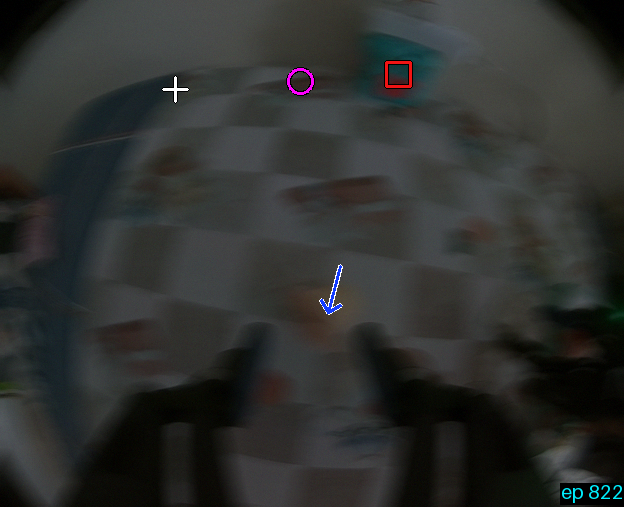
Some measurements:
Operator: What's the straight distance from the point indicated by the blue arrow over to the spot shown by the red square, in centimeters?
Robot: 26
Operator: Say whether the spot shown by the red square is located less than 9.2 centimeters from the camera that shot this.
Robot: Nope.
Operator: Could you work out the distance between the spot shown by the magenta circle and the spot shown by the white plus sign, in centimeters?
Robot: 18
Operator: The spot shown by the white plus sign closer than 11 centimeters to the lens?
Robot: Nope.
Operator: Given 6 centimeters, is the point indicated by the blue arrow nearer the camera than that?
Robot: Nope.
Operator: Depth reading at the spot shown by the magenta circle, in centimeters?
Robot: 24
